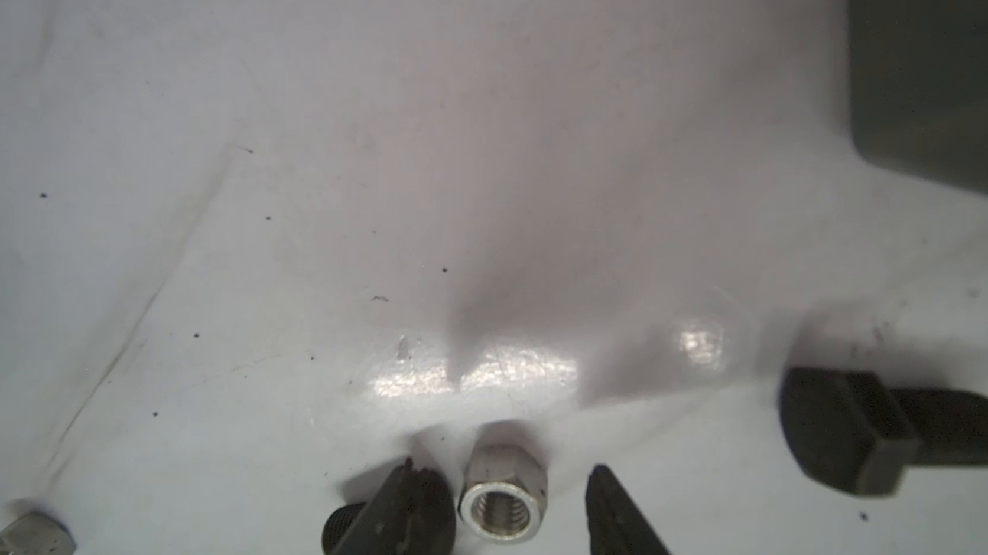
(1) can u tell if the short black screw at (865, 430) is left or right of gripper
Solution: right
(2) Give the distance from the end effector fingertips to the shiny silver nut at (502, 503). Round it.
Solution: ~3 cm
